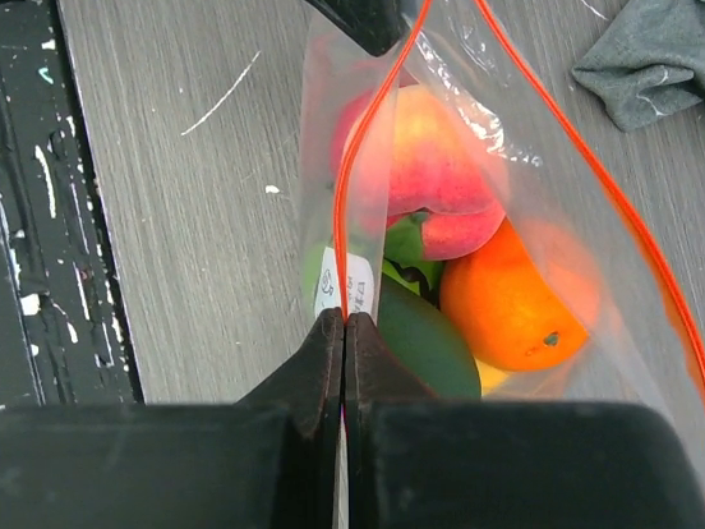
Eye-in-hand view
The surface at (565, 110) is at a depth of 36.2cm.
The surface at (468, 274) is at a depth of 23.9cm.
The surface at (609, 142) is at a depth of 36.4cm.
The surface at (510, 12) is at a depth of 36.0cm.
